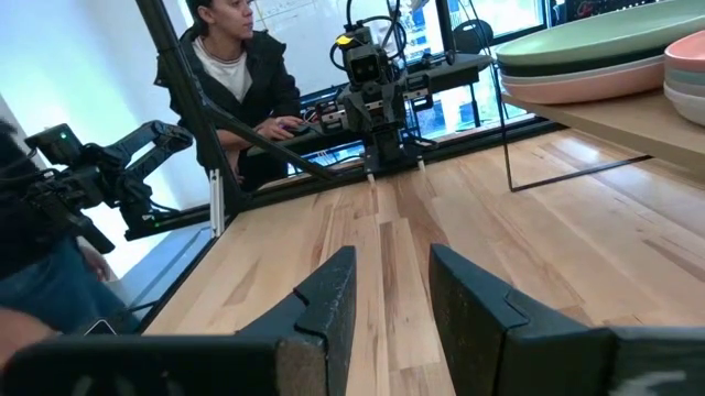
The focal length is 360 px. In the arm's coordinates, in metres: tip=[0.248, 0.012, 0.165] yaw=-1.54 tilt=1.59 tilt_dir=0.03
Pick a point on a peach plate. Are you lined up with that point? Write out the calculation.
Peach plate: pixel (630, 81)
Where the gripper would land if lowered vertically: below the picture
Gap right in the picture ~ 0.212 m
Gap up in the picture ~ 0.204 m
Picture right, in the arm's axes = (cos(yaw), sin(yaw)) = (cos(-1.54), sin(-1.54)) = (0.031, -1.000)
Picture up, in the arm's axes = (-sin(yaw), cos(yaw)) = (1.000, 0.031)
Move = gap right * picture right + gap up * picture up = 0.212 * (0.031, -1.000) + 0.204 * (1.000, 0.031) = (0.211, -0.206) m
Target = tip + move = (0.248, 0.012) + (0.211, -0.206) = (0.459, -0.194) m
Distance to move = sqrt(0.211**2 + (-0.206)**2) = 0.295 m
Lined up (within 0.02 m)? 0.295 >= 0.02, so no
